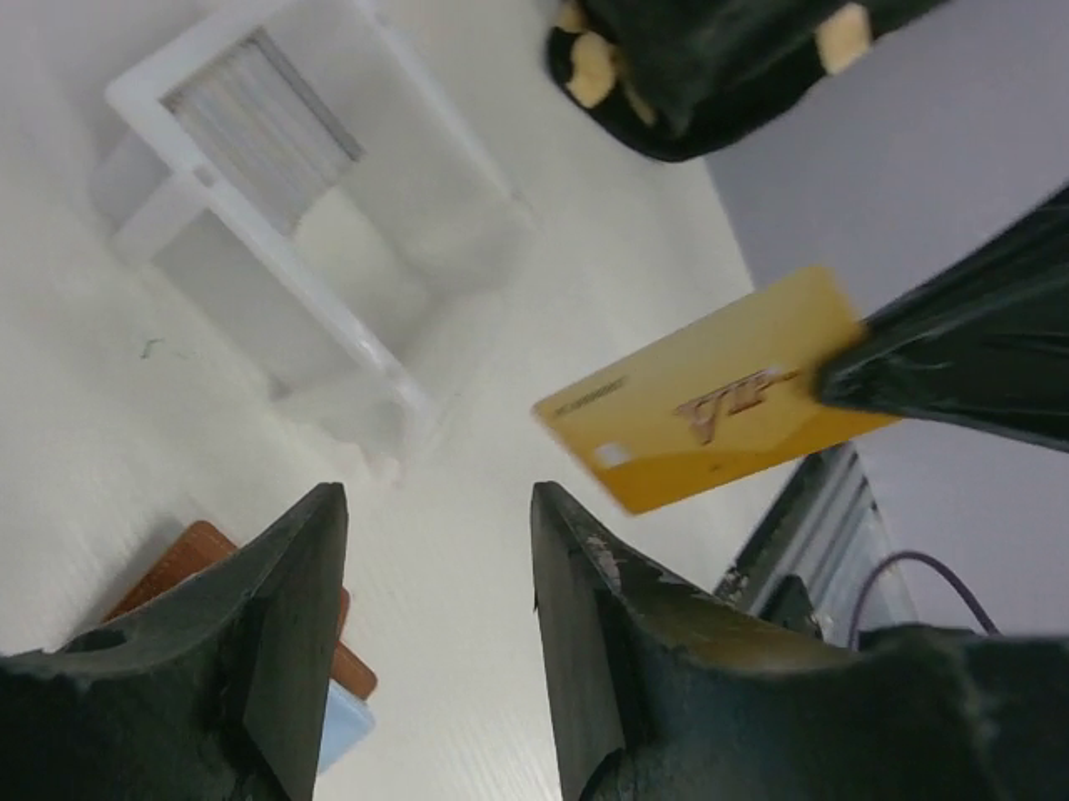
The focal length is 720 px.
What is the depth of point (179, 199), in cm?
22.4
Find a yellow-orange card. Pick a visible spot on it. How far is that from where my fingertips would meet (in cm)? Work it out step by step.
Where the fingertips would meet: at (436, 493), depth ≈ 14.9 cm
Yellow-orange card: at (697, 413), depth ≈ 20.0 cm
Ahead = object depth − fingertip depth = 20.0 − 14.9 = 5.1 cm
Right of the fingertips ≈ 7.2 cm
Down from the fingertips ≈ -1.6 cm
Distance = √(ahead² + right² + down²) = √(5.1² + 7.2² + (-1.6)²) = 9.0 cm
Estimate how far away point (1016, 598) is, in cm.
69.0
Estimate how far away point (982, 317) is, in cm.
15.5
